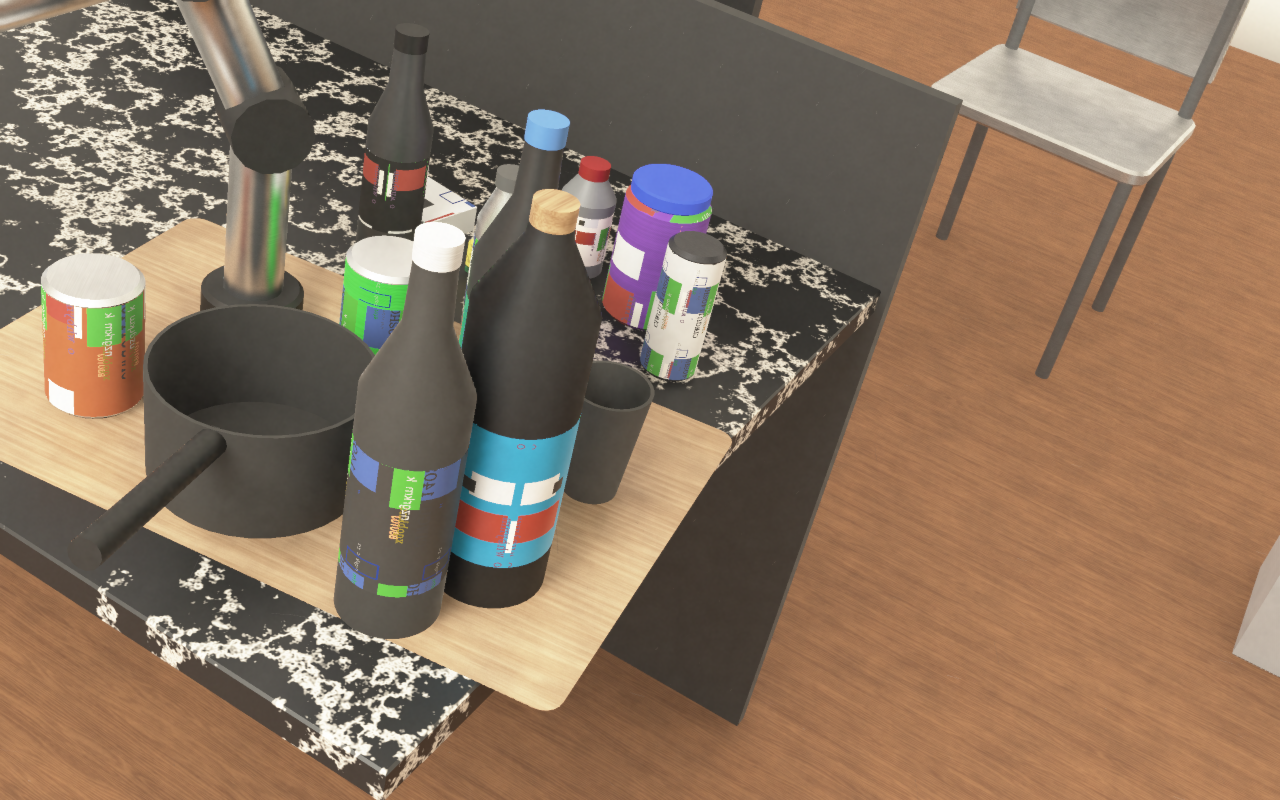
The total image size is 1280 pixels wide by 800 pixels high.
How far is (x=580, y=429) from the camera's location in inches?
44.33

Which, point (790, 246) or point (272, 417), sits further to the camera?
point (790, 246)

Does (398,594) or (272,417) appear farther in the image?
(272,417)

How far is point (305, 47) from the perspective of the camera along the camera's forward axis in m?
1.77

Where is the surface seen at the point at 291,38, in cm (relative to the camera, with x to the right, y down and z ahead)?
(-42.8, -44.4, 178.5)

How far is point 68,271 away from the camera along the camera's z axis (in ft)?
3.58

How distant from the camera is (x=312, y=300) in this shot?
132.6 cm

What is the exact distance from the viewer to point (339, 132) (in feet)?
5.27

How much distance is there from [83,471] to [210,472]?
125mm

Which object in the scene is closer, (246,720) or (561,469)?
(561,469)

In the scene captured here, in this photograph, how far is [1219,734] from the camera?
2132mm

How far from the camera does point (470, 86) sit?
1725mm

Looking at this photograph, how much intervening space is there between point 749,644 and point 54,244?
0.99m

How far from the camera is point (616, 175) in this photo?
1.66 m

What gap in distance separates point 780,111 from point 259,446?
751 millimetres

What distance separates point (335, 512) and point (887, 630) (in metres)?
1.26

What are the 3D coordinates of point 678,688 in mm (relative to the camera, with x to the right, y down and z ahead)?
(52, 392, 1974)

